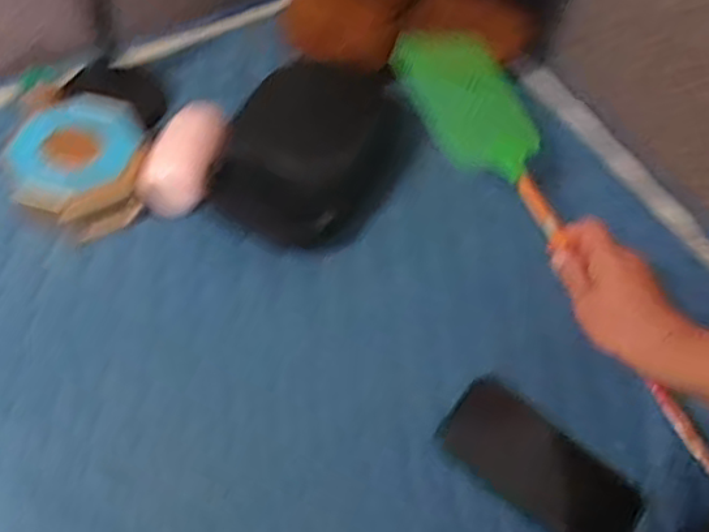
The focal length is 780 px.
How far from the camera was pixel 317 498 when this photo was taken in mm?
609

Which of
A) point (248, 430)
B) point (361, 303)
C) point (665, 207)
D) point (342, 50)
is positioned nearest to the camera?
point (248, 430)

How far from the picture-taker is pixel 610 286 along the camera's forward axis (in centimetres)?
61.1

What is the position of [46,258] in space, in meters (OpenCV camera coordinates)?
(-0.285, -0.006, 0.704)

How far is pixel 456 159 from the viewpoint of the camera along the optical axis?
70.4cm

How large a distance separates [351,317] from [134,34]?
1.367ft

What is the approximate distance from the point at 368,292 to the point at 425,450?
151mm

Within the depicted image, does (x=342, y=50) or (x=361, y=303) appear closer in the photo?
(x=361, y=303)

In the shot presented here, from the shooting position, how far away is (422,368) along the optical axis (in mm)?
675

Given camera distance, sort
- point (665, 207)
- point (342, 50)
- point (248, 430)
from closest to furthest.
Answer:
point (248, 430) < point (665, 207) < point (342, 50)

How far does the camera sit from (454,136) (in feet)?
2.28

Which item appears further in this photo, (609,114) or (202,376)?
(609,114)

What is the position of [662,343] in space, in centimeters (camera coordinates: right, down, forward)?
(22.0, 5.6, 57.2)

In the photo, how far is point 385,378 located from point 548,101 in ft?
1.34

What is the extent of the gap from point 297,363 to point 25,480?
23.4cm

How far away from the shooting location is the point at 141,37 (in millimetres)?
859

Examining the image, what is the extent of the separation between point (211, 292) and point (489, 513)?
0.30 meters

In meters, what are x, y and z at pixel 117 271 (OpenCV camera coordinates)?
(-0.218, 0.006, 0.706)

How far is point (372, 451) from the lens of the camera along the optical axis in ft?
2.07

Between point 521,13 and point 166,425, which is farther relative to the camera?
point 521,13

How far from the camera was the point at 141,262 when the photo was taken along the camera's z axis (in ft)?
2.33

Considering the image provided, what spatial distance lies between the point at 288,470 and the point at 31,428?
210 millimetres

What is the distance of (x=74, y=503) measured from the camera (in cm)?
57.8
